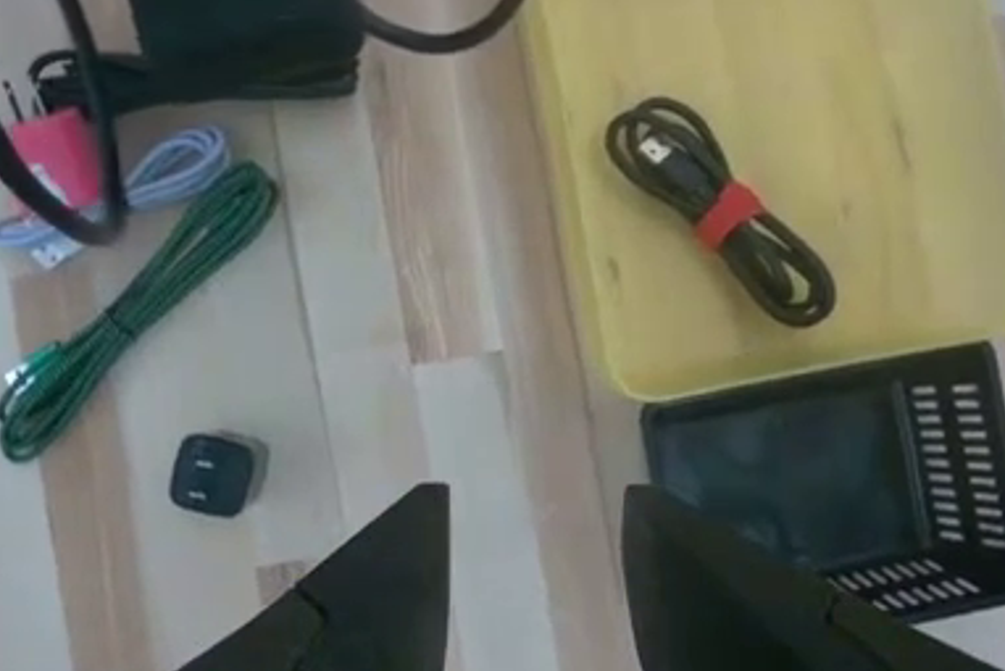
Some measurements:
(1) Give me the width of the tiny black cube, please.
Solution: About 3.5 centimetres, judging by the image.
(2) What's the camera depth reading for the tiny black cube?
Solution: 35.4 centimetres from the camera.
